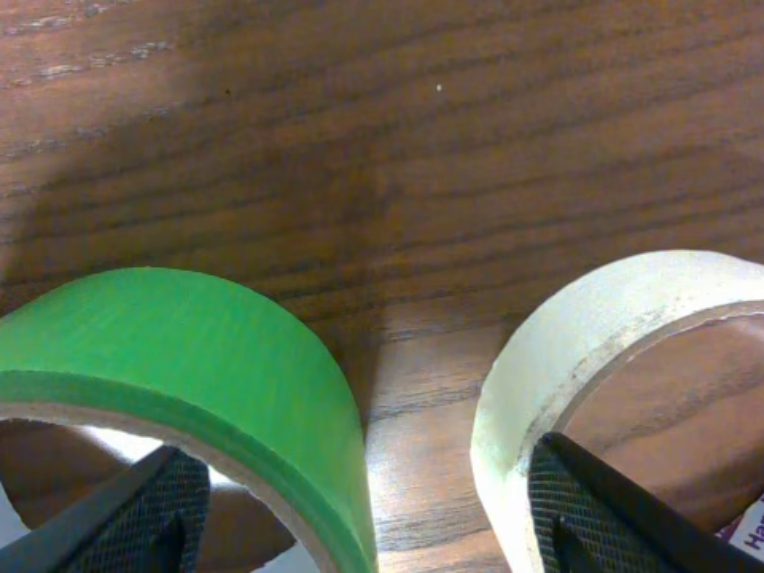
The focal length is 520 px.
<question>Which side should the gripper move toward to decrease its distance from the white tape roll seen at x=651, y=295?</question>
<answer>Right.</answer>
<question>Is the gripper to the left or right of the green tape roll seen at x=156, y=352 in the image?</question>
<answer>Right.</answer>
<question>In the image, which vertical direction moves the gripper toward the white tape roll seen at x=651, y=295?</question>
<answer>Up.</answer>
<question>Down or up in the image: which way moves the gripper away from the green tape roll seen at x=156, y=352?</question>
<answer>Down.</answer>
